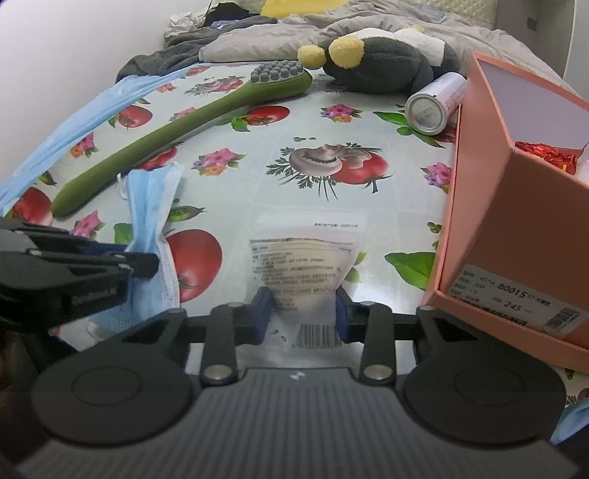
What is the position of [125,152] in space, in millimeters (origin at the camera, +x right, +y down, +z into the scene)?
(-219, -98, 288)

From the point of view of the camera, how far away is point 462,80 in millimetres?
358

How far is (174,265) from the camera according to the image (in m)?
0.190

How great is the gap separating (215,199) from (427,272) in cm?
19.2

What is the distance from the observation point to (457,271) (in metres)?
0.114

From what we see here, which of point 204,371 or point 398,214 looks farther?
point 398,214

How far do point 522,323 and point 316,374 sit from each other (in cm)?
13.0

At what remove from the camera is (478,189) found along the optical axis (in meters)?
0.109

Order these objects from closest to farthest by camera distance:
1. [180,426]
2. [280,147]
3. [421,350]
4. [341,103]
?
[180,426], [421,350], [280,147], [341,103]

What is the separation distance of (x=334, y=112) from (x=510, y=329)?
13.42 inches

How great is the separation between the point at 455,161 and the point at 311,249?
172mm

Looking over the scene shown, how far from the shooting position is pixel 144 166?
0.300m

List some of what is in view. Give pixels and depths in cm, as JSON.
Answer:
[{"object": "fruit-and-flower tablecloth", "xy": [295, 122], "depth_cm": 34.4}]

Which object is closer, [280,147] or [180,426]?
[180,426]

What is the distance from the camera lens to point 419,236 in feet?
0.661

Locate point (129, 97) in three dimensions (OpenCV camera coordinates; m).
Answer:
(-0.399, -0.314, 0.501)

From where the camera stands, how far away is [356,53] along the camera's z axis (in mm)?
312

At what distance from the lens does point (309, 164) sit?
27.6 centimetres
